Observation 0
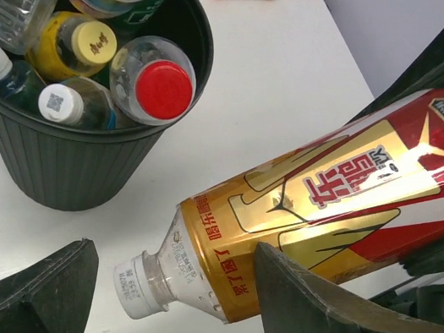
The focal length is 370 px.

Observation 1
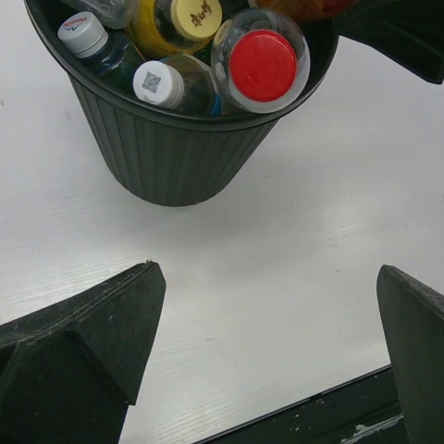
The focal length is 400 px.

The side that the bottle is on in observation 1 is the left.
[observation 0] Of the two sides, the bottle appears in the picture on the right.
